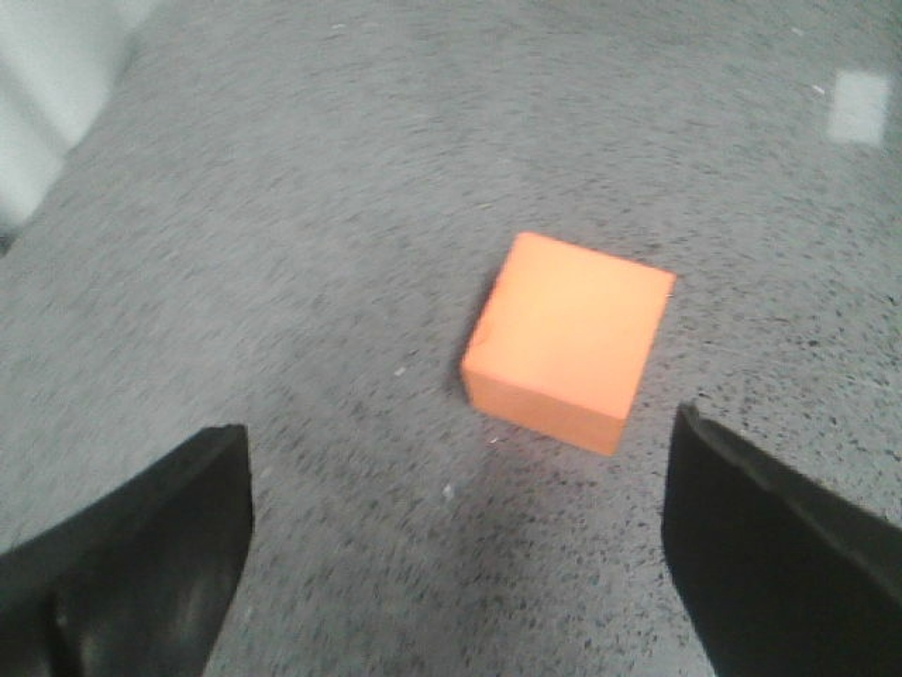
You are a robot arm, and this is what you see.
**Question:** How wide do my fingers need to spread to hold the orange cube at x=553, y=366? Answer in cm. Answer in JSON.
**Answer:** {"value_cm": 6.1}

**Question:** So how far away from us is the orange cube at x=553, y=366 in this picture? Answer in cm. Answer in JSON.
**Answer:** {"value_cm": 24.9}

